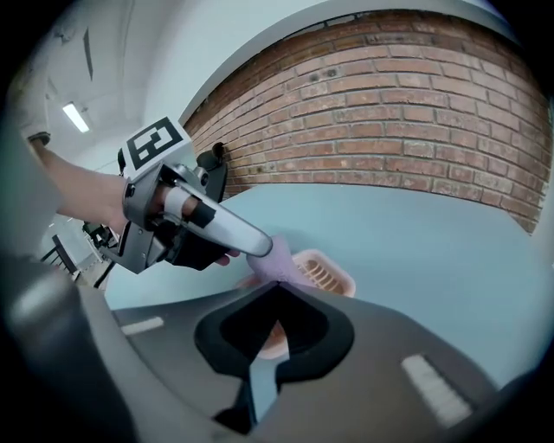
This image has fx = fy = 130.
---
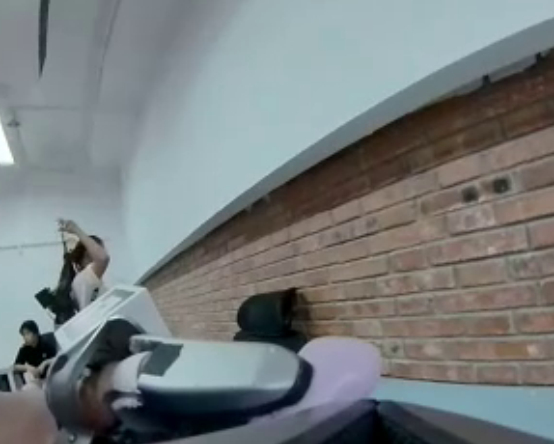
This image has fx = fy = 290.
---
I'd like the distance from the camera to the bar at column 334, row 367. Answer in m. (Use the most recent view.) 0.111 m.
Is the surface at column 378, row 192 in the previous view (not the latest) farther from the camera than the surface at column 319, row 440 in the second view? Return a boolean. True
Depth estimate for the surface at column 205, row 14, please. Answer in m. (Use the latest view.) 1.573 m.
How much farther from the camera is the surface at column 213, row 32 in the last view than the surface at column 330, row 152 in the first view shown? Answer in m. 0.976 m.
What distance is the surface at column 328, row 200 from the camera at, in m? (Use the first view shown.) 0.394 m.
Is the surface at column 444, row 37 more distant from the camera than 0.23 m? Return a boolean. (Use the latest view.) True
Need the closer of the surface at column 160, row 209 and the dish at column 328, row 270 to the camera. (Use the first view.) The surface at column 160, row 209.
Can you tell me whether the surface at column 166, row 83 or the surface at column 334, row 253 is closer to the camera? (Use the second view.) The surface at column 334, row 253.
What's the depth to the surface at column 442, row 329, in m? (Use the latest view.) 0.565 m.
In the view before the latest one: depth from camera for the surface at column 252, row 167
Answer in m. 0.745 m.
